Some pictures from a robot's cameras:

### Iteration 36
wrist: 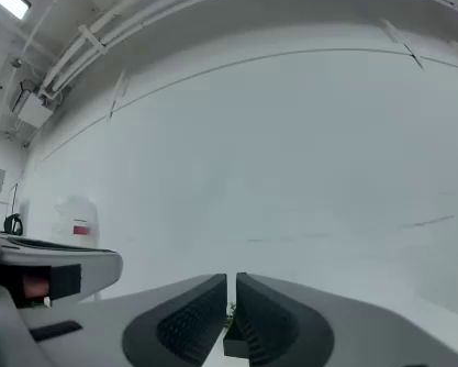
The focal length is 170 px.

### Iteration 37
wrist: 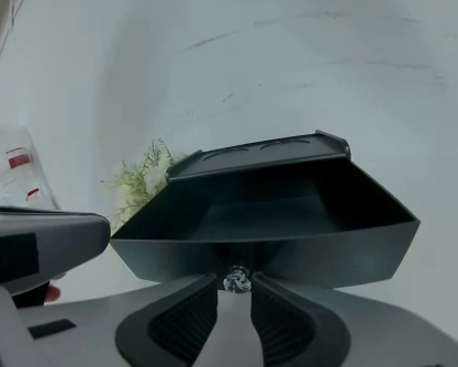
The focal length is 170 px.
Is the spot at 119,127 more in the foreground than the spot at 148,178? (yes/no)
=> no
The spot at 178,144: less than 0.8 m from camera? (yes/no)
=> yes
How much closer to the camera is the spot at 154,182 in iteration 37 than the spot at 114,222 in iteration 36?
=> 0.660 m
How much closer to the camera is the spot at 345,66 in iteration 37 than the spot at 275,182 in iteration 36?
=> 0.436 m
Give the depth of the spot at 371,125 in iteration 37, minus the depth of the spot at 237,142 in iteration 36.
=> -0.517 m
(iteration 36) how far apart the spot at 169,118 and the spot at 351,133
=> 0.993 m
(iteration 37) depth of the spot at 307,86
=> 0.276 m
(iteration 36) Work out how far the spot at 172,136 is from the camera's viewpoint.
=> 0.929 m
